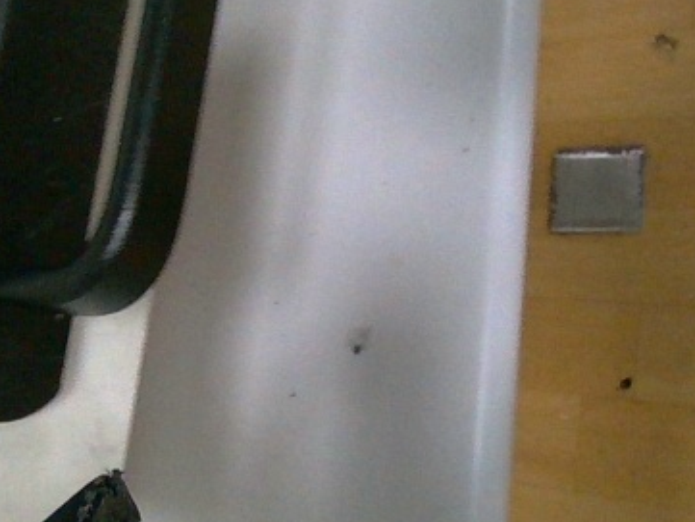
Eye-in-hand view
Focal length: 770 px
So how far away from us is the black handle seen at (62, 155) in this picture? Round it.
Its depth is about 6 inches.
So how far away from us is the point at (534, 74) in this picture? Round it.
Its depth is about 11 inches.
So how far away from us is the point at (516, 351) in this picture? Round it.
Its depth is about 11 inches.
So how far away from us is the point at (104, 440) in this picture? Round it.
Its depth is about 6 inches.
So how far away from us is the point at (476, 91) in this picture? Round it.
Its depth is about 11 inches.
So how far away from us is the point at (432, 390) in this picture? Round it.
Its depth is about 11 inches.
